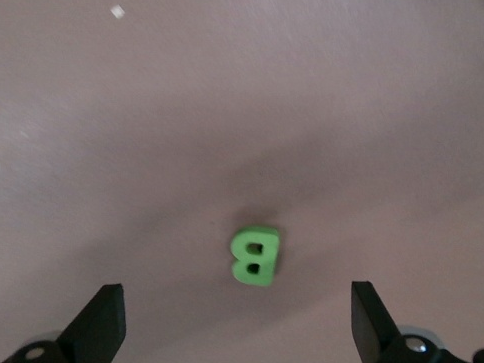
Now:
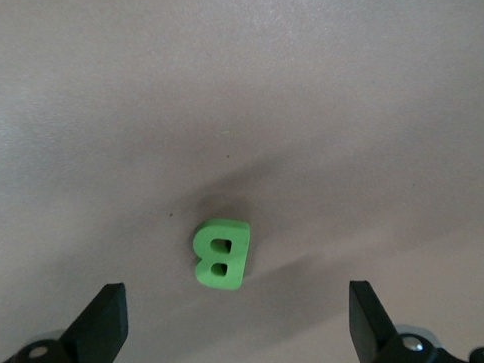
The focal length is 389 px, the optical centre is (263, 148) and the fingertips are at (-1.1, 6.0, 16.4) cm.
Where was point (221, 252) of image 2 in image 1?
[254, 254]
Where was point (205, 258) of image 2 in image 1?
[240, 258]
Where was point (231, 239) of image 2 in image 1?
[263, 243]
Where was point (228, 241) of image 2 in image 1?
[260, 244]
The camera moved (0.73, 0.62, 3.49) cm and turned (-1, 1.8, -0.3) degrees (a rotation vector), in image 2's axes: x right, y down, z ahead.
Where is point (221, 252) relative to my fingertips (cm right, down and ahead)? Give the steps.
In image 1: (254, 254)
Lens distortion: small
Corrected for the turn = (254, 254) rotated by (1, -1.8, 0.3) degrees = (241, 247)
Shift in x = 241 - 221 = 20 px
Pixels from centre = 241 - 263 = -22 px
Depth = (focal length * move right - pixels from centre * move ahead) / shift = (389 * 0.73 - (-22) * 3.49) / 20 = (283.97 - (-76.78)) / 20 = 360.75 / 20 = 18.0 cm
Right of the camera = (x - centre x) * depth / focal length = (221 - 263) * 18.0 / 389 = -1.9 cm
Down from the camera = (y - centre y) * depth / focal length = (252 - 148) * 18.0 / 389 = 4.8 cm
Offset = (right, down, depth) - fingertips = (-1.9, 4.8, 18.0) - (-1.1, 6.0, 16.4) = (-0.8, -1.2, 1.6) cm
Between the fingers? no
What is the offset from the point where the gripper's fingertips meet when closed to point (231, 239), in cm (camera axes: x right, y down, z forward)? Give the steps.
In image 1: (263, 243)
Lens distortion: small
Corrected for the turn = (263, 243) rotated by (1, -1.8, 0.3) degrees = (250, 236)
Shift in x = 250 - 231 = 19 px
Pixels from centre = 250 - 263 = -13 px
Depth = (focal length * move right - pixels from centre * move ahead) / shift = (389 * 0.73 - (-13) * 3.49) / 19 = (283.97 - (-45.37)) / 19 = 329.34 / 19 = 17.3 cm
Right of the camera = (x - centre x) * depth / focal length = (231 - 263) * 17.3 / 389 = -1.4 cm
Down from the camera = (y - centre y) * depth / focal length = (239 - 148) * 17.3 / 389 = 4.0 cm
Offset = (right, down, depth) - fingertips = (-1.4, 4.0, 17.3) - (-1.1, 6.0, 16.4) = (-0.3, -2.0, 0.9) cm
Between the fingers? maybe
